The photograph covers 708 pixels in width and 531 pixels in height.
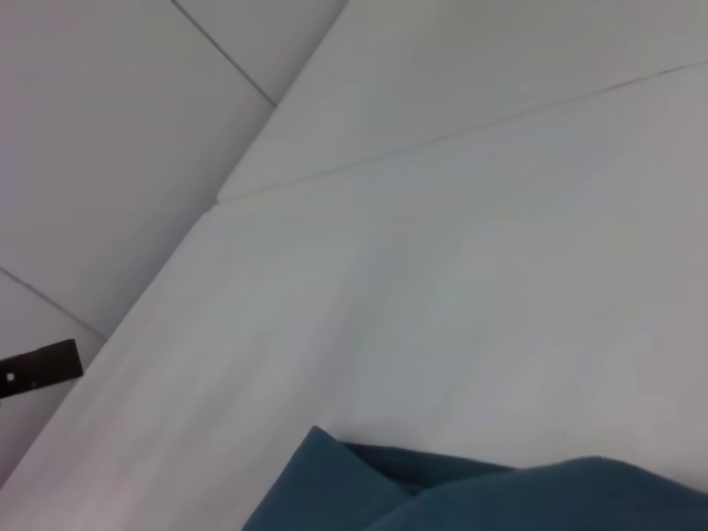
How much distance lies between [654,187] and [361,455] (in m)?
0.198

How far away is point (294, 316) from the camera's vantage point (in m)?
0.504

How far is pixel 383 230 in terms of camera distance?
1.626 feet

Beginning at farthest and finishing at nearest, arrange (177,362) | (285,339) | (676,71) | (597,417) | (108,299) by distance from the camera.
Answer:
(108,299), (177,362), (285,339), (676,71), (597,417)

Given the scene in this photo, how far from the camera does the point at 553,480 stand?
25.1 cm

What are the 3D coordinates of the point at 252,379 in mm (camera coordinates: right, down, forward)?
(-78, 80, 486)

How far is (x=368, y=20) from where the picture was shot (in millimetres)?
880

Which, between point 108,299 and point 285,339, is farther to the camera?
point 108,299

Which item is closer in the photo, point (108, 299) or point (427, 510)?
point (427, 510)

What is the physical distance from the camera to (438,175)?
49.0 centimetres

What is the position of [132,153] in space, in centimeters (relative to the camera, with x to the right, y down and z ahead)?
(-28.8, -14.6, 85.0)

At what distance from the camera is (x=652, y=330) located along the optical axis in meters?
0.280

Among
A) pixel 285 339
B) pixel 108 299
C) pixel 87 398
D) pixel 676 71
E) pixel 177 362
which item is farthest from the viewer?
pixel 108 299

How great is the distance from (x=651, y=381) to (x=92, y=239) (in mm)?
721

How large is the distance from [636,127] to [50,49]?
0.691m

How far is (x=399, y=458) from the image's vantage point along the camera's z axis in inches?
12.76

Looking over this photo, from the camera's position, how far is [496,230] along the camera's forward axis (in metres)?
0.398

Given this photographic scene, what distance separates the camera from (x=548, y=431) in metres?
0.282

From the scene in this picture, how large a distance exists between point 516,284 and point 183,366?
0.342 m

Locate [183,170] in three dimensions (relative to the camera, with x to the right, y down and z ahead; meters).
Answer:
(-0.234, -0.129, 0.886)

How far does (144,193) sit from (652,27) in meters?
0.635

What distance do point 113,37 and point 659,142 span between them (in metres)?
0.701

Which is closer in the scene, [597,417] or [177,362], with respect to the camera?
[597,417]
